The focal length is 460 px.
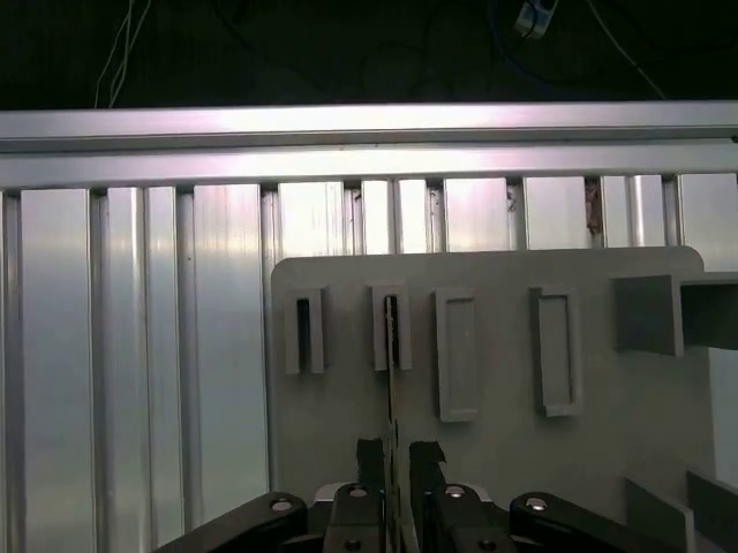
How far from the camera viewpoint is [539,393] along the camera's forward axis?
0.207m

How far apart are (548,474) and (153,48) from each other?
3.926 feet

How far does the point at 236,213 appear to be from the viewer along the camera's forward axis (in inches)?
8.55

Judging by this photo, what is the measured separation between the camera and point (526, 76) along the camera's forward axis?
1085 millimetres

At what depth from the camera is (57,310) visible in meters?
0.210

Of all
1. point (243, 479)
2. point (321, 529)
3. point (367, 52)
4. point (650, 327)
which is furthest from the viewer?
point (367, 52)

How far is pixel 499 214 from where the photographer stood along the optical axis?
22.2cm

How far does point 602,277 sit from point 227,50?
108.7cm

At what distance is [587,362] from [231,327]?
16.8 centimetres

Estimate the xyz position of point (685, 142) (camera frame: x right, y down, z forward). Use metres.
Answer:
(0.162, -0.072, 0.230)

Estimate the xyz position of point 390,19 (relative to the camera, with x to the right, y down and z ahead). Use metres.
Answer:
(0.055, -0.627, 1.074)

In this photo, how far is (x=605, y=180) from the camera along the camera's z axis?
0.741 feet

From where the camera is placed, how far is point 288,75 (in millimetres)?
1056

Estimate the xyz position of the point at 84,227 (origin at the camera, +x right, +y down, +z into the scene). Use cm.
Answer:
(-13.2, -2.6, 21.2)

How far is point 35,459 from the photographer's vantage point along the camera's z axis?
0.206 metres

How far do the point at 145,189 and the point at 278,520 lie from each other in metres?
0.176

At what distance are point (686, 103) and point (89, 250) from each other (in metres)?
0.302

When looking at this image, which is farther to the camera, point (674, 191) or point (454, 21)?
point (454, 21)

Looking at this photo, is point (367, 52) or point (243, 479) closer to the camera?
point (243, 479)

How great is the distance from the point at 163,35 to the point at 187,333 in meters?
1.099

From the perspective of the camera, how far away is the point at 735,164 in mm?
229

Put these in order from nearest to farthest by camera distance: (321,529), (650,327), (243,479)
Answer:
(321,529) < (650,327) < (243,479)
